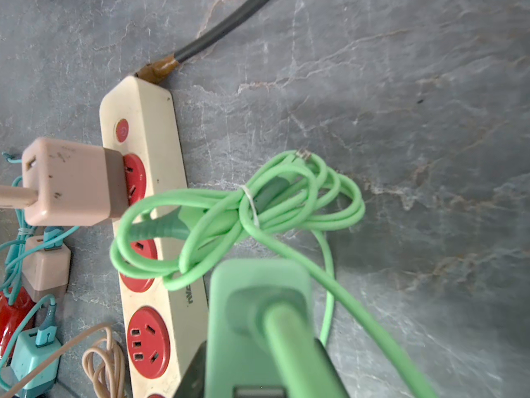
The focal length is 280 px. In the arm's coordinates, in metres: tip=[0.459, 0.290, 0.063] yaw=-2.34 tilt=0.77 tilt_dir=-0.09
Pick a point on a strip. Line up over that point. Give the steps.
Strip: pixel (151, 128)
Where the gripper would land: (315, 314)
Error right in the picture ≈ -0.098 m
Error up in the picture ≈ 0.098 m
Picture right, in the arm's axes = (cos(yaw), sin(yaw)) = (cos(-2.34), sin(-2.34)) = (-0.696, -0.718)
Picture up, in the arm's axes = (-sin(yaw), cos(yaw)) = (0.718, -0.696)
Move = error right × picture right + error up × picture up = -0.098 × (-0.696, -0.718) + 0.098 × (0.718, -0.696) = (0.139, 0.002) m
New position = tip + move = (0.459, 0.290) + (0.139, 0.002) = (0.598, 0.292) m
Distance to move = √(0.139² + 0.002²) = 0.139 m
Already lined up (within 0.02 m)? 0.139 ≥ 0.02, so no
